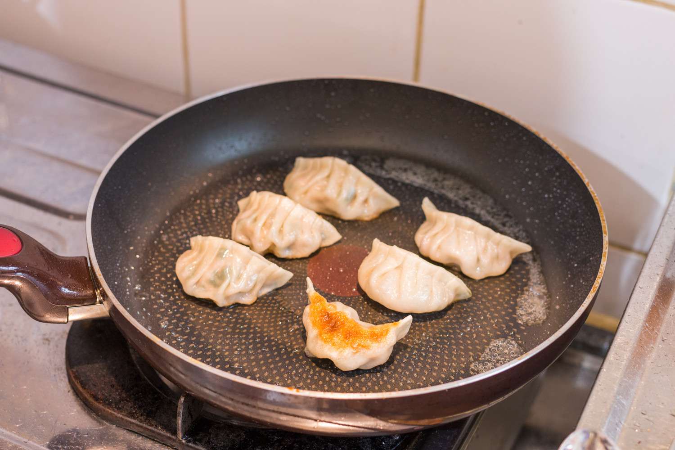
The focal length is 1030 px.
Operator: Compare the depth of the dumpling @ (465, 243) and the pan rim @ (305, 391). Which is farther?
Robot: That would be the dumpling.
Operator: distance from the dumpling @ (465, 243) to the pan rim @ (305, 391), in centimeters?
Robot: Close to 18.8 cm.
